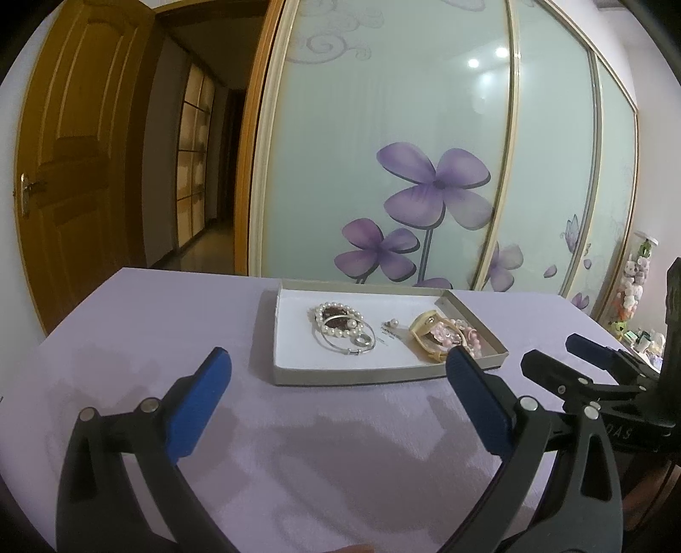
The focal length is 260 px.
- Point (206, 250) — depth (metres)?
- 2.632 m
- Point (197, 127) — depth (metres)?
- 2.275 m
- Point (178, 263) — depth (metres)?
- 2.223 m
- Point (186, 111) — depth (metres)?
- 1.847 m
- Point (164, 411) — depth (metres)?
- 0.062 m
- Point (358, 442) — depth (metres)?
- 0.191 m
